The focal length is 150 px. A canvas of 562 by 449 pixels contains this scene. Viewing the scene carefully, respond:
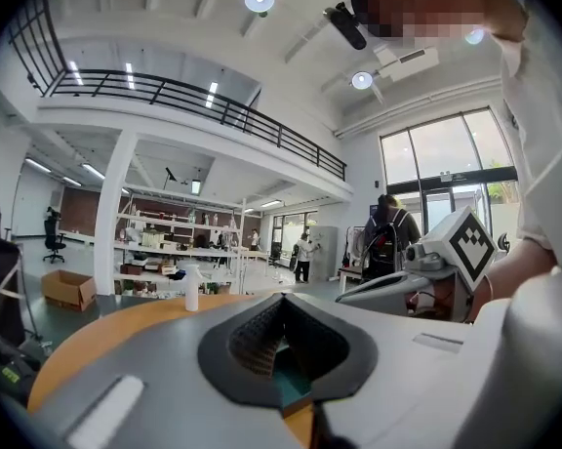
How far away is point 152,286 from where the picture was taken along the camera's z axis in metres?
2.011

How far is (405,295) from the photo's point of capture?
101 millimetres

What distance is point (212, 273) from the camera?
235.1cm

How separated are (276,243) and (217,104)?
15.288 feet

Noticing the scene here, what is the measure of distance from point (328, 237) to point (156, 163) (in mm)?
5026

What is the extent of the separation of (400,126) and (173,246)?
5.961m

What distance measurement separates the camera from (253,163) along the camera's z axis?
242.9cm

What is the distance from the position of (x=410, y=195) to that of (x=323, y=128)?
10.419ft

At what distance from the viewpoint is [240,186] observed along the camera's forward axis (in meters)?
4.175

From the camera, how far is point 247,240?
5539 millimetres

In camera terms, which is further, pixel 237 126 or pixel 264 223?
pixel 264 223

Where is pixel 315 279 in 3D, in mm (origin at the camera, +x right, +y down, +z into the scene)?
(1083, 1738, 4399)

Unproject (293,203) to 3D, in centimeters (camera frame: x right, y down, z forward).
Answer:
(46.8, -81.0, 561.3)

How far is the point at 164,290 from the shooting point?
2055 mm

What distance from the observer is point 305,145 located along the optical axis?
3.388m

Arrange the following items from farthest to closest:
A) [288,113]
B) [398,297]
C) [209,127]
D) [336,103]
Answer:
1. [336,103]
2. [288,113]
3. [209,127]
4. [398,297]

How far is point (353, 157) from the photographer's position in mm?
4160

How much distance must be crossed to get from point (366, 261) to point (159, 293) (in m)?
2.946

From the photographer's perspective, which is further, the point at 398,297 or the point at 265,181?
the point at 265,181

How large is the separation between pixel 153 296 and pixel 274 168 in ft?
10.022

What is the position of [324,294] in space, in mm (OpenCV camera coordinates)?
(995, 1615, 3137)

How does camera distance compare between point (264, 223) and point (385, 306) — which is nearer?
point (385, 306)

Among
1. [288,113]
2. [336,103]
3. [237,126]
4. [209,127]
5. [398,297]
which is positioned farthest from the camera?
[336,103]
